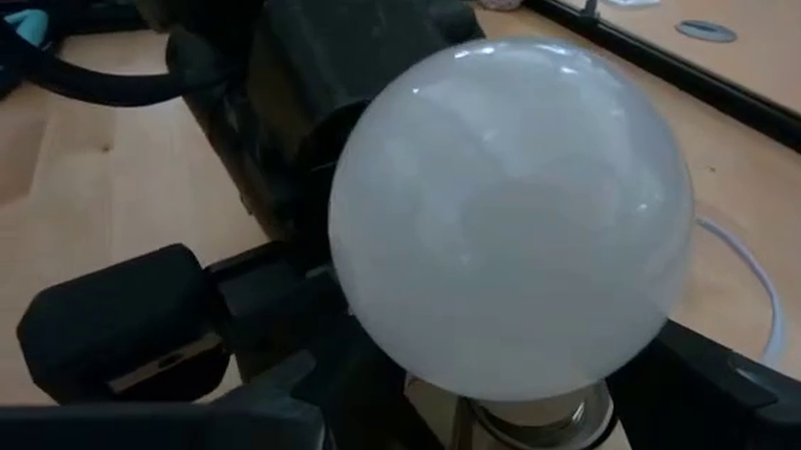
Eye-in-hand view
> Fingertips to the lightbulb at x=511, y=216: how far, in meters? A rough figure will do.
0.05 m
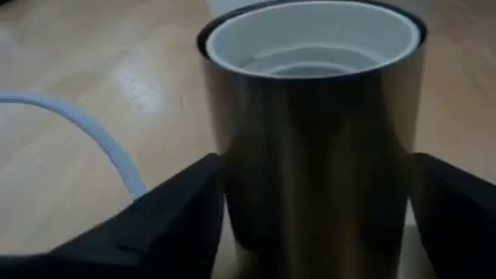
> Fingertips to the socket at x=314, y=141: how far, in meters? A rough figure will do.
0.03 m
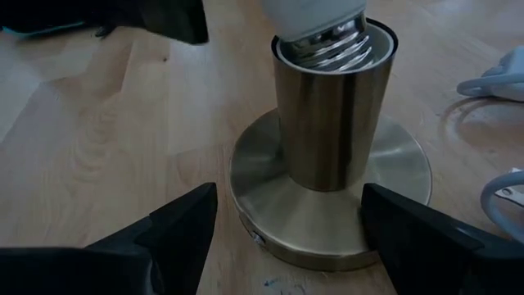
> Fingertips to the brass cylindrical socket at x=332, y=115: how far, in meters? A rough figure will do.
0.04 m
